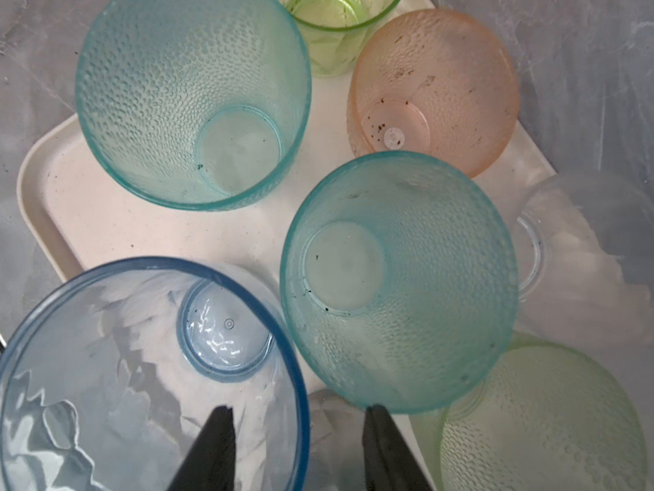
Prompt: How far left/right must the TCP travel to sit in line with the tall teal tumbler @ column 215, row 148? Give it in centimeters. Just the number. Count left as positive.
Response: 5.3

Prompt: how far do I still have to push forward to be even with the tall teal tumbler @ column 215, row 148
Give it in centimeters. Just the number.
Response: 17.3

